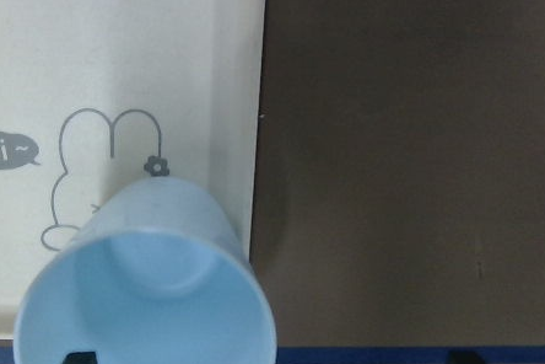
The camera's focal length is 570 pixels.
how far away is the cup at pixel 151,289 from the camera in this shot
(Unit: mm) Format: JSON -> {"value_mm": 251}
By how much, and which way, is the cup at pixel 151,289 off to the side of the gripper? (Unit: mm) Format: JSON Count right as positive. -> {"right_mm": -49}
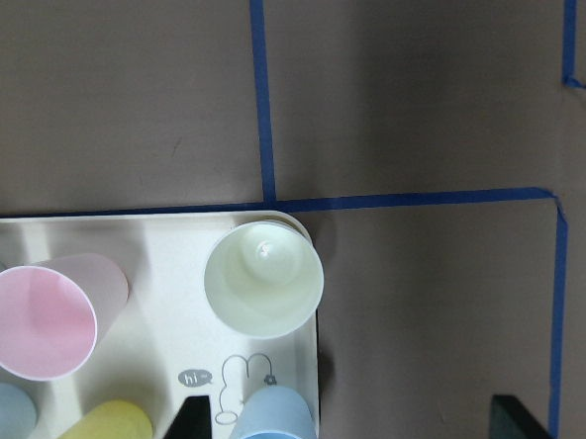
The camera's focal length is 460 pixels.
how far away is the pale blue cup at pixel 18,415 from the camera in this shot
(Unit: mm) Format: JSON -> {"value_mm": 360}
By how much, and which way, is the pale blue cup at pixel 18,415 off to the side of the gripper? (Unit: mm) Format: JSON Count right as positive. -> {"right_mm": -251}
